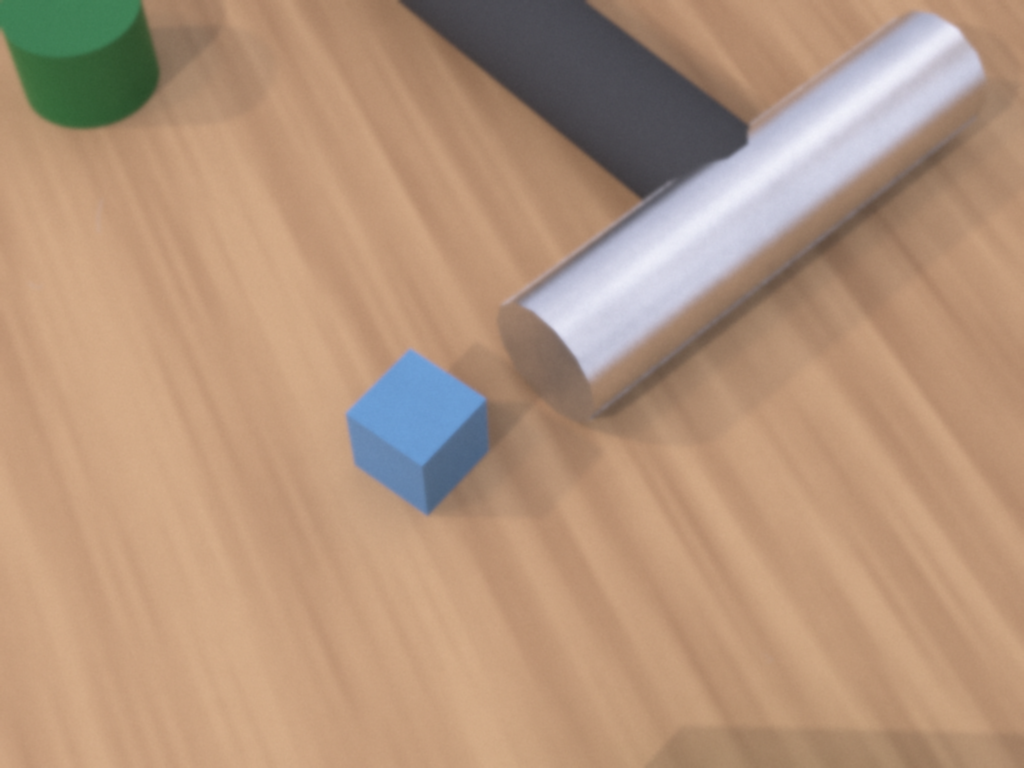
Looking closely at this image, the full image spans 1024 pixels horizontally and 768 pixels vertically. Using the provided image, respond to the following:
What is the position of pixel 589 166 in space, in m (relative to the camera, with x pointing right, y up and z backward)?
(0.016, 0.046, -0.360)

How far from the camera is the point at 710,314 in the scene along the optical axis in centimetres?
32.1

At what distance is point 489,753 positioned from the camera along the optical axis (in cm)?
28.9

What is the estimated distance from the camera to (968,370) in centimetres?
33.0

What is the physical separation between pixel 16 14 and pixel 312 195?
0.237 ft

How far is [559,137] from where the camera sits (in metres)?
0.365

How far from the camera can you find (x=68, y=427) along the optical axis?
32.6 centimetres

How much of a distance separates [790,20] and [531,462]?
0.129 m

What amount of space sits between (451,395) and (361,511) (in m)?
0.028

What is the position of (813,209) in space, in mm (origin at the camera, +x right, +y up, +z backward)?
(58, 33, -327)

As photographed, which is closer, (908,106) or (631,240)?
(631,240)

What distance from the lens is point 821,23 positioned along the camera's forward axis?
382 millimetres

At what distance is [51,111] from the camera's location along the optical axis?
365 mm

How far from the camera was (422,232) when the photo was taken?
0.351 meters

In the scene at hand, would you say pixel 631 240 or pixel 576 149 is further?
pixel 576 149

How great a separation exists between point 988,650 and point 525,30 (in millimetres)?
152
